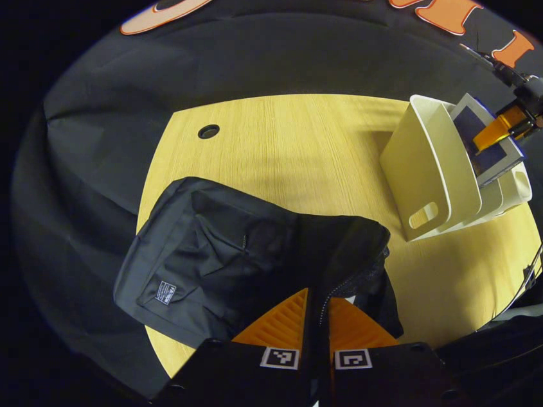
Determine the distance from pixel <268, 95> to pixel <324, 205>. Answer in centimeters. Round it. Number only.

41

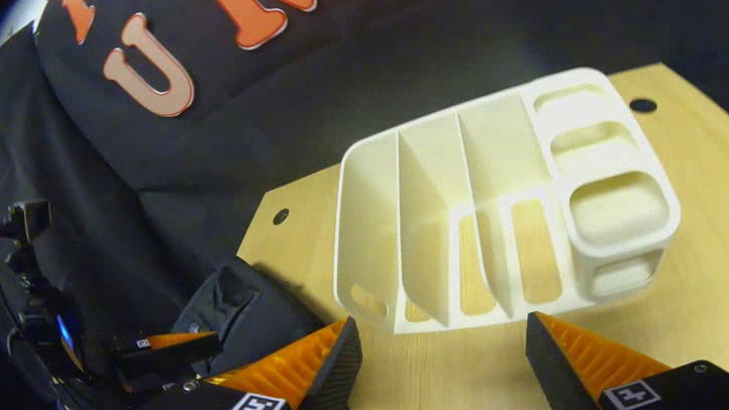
Determine the distance from the schoolbag at <245, 306> to the bookshelf at <498, 205>. Answer in centimeters. Round it. Number only.

47

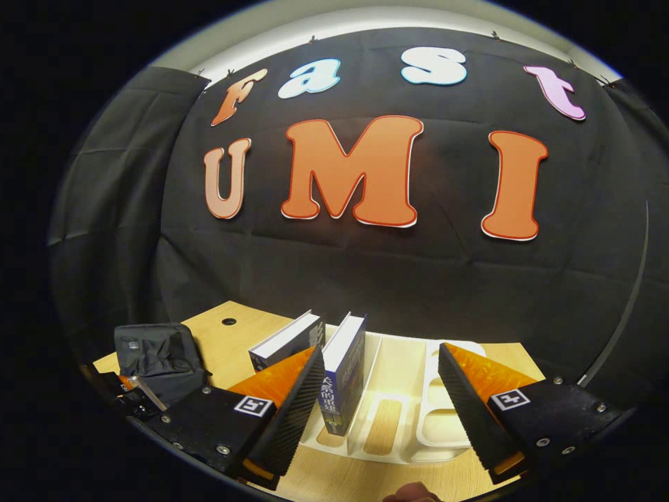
Determine the distance from the blue-covered book at <343, 376> to pixel <477, 134>. Answer in centimeters. Round it. Number only.

59

